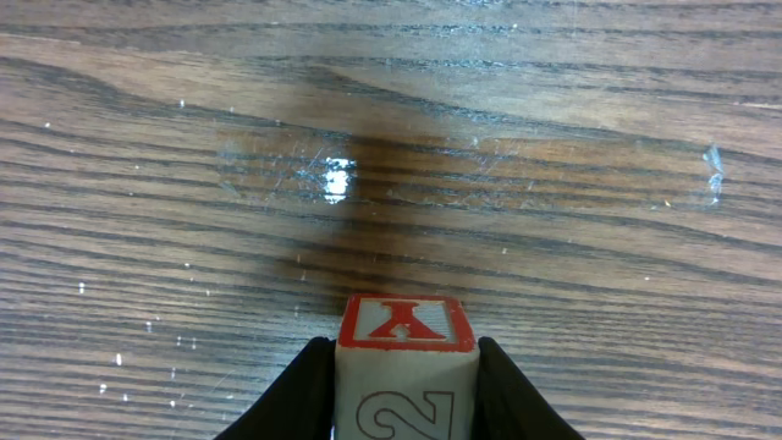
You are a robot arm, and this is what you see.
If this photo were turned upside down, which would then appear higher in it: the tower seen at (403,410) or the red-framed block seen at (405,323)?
the tower
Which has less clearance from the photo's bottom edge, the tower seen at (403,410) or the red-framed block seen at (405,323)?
the tower
